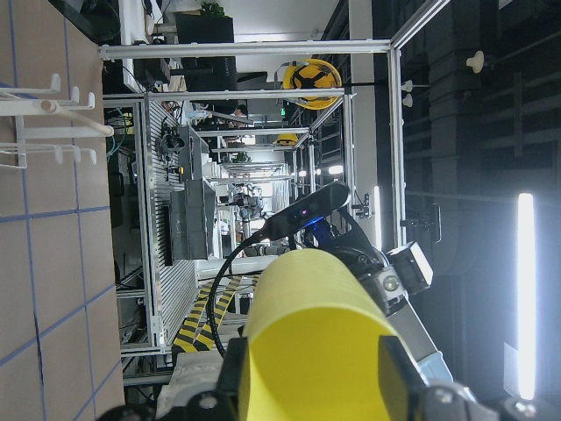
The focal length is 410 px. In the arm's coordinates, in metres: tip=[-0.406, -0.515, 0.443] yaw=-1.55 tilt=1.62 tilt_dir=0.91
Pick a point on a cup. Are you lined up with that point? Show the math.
Cup: at (316, 341)
Spot straight below the gripper: left of the image
Error right in the image ≈ -0.017 m, after correcting for the viewing angle (in raw pixels, the point is right of the landing spot)
Error up in the image ≈ 0.018 m
Image right, in the arm's axes = (cos(yaw), sin(yaw)) = (cos(-1.55), sin(-1.55)) = (0.021, -1.000)
Image up, in the arm's axes = (-sin(yaw), cos(yaw)) = (1.000, 0.021)
Move = error right × image right + error up × image up = -0.017 × (0.021, -1.000) + 0.018 × (1.000, 0.021) = (0.018, 0.017) m
Target = tip + move = (-0.406, -0.515) + (0.018, 0.017) = (-0.388, -0.498) m
Distance to move = √(0.018² + 0.017²) = 0.025 m
Lined up (within 0.02 m)? 0.025 ≥ 0.02, so no
